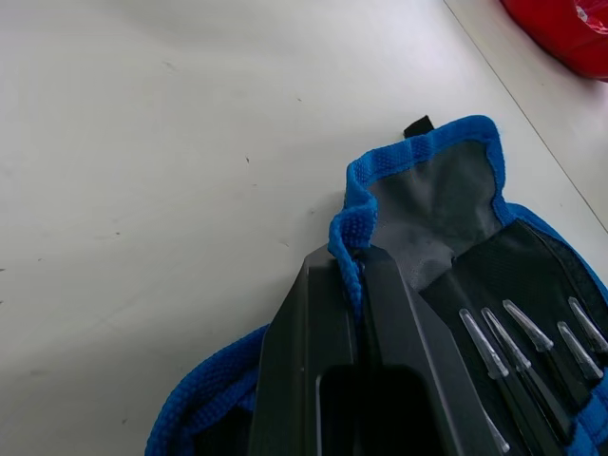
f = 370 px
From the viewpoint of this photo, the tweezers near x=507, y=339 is 0.12 m away.
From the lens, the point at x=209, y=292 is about 0.10 m away.
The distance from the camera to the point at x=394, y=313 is 0.06 m.
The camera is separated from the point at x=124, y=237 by 0.09 m.
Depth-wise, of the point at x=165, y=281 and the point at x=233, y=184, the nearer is the point at x=165, y=281.
